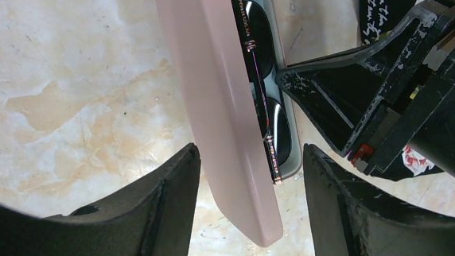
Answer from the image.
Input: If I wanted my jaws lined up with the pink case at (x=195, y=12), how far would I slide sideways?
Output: Roughly 2.7 centimetres to the left.
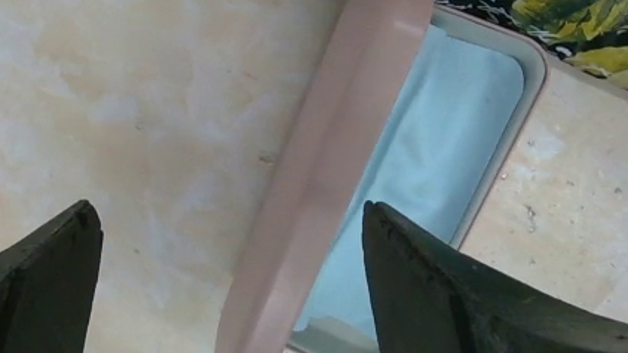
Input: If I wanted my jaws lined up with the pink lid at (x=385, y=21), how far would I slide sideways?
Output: Roughly 4.3 centimetres to the right.
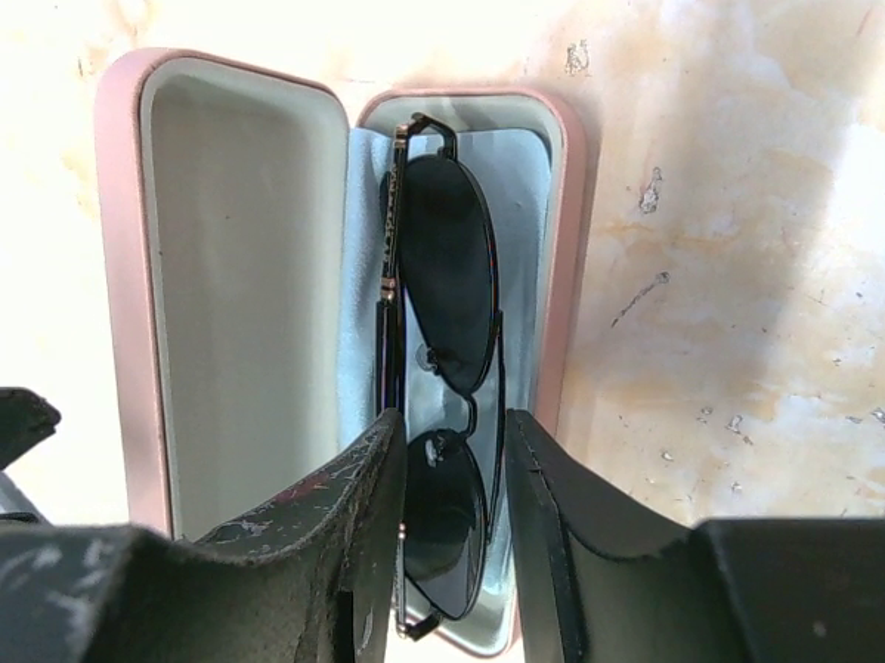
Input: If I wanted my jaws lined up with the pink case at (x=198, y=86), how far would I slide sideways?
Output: Roughly 5.4 centimetres to the left.
